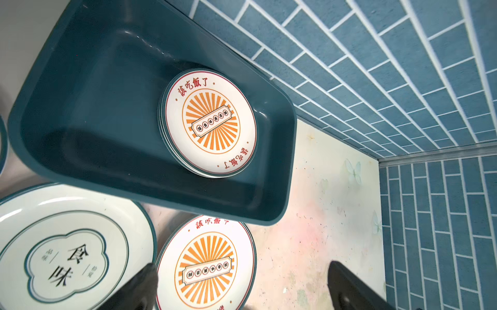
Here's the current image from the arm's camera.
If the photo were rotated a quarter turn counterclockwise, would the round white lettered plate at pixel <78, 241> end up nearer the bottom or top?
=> bottom
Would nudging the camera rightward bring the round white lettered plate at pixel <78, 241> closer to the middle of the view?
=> no
